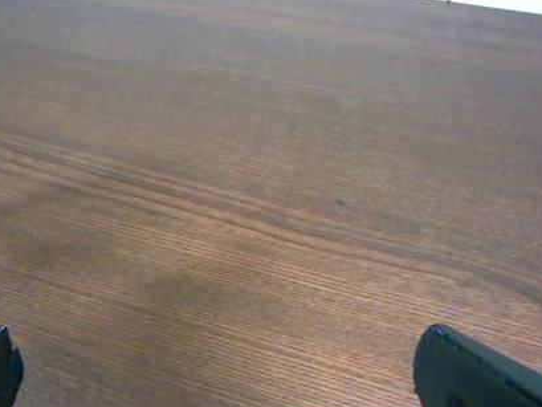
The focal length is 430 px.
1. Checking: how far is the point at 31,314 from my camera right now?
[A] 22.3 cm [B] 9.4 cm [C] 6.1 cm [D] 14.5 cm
[A] 22.3 cm
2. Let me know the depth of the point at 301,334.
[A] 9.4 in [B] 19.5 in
[A] 9.4 in
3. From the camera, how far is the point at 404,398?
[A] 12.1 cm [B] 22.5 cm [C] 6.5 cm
[B] 22.5 cm
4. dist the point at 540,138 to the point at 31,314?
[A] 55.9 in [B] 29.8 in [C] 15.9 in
[C] 15.9 in
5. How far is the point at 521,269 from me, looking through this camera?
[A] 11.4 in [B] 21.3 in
[A] 11.4 in
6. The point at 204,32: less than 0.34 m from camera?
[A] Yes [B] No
[B] No
